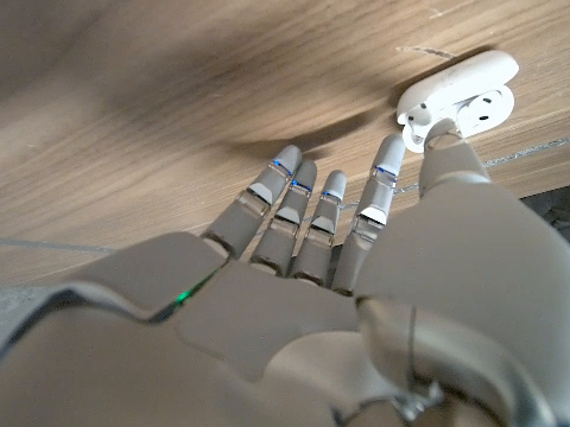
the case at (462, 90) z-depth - 0.130 meters
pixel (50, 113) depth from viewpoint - 0.144 meters
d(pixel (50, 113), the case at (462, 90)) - 0.204 meters
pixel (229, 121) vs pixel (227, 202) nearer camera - pixel (229, 121)
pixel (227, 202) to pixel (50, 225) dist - 0.150 meters
